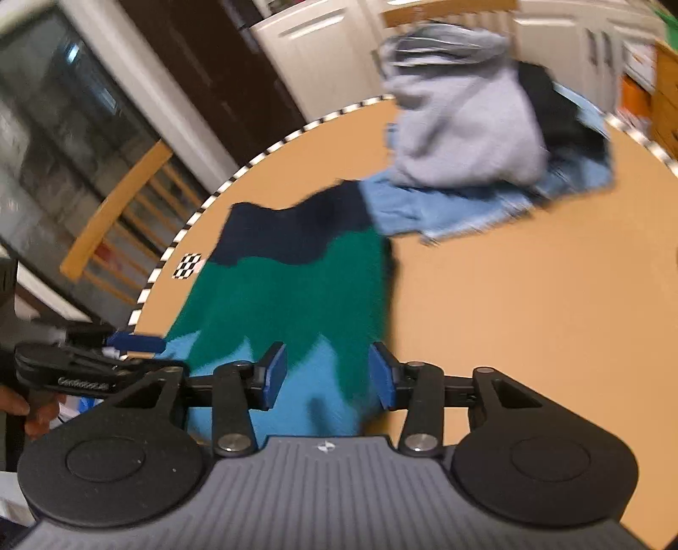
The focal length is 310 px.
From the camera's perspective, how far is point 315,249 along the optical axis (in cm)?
32.7

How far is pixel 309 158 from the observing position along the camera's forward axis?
49.9cm

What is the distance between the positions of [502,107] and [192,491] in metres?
0.390

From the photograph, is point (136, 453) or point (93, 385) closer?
point (136, 453)

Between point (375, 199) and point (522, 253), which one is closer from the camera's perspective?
point (522, 253)

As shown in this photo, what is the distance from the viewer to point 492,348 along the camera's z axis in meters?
0.223

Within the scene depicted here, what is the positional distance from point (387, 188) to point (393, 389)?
30.6cm

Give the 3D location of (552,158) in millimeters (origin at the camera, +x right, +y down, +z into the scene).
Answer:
(247, -132, 266)

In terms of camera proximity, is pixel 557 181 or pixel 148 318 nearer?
pixel 557 181

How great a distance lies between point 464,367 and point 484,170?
19.7 centimetres

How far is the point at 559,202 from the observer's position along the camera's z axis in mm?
260

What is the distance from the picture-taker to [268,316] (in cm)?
29.5

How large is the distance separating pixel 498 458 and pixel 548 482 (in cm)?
1.2

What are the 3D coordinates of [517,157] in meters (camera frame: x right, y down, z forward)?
(0.190, -0.122, 0.260)

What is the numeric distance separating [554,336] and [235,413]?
24.3 cm

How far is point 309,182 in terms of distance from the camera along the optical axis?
1.473 ft

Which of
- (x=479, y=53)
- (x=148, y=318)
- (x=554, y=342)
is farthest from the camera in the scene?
(x=148, y=318)

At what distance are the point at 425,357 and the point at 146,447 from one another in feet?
0.755

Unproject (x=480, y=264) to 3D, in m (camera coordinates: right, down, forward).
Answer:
(0.141, -0.013, 0.270)

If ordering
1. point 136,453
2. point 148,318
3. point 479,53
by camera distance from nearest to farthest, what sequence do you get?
1. point 136,453
2. point 479,53
3. point 148,318

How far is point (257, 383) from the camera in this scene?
9.1cm

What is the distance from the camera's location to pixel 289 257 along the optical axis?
33.7 cm

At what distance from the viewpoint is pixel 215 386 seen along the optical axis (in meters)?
0.080
